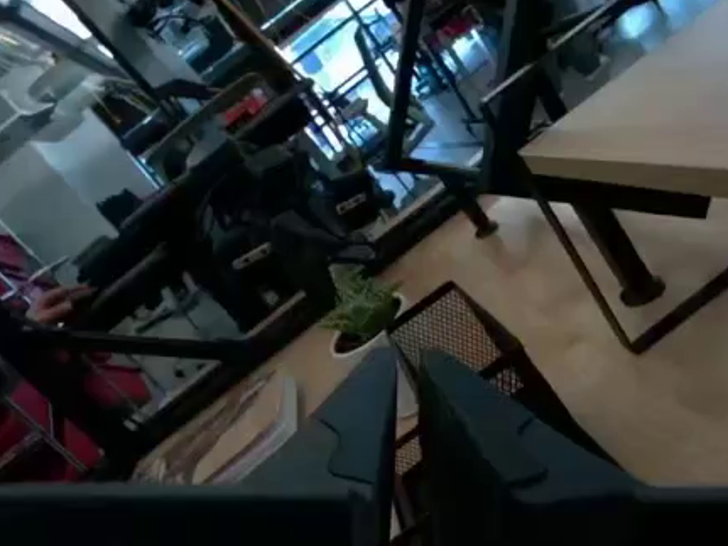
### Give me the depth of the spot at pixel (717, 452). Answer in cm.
26.0

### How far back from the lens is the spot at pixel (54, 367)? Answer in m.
0.737

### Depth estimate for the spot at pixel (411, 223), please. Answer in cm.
82.1

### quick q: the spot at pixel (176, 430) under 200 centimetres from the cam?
Yes.

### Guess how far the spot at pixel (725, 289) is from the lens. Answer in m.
0.343

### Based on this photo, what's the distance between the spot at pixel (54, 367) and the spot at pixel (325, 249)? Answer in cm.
46.0

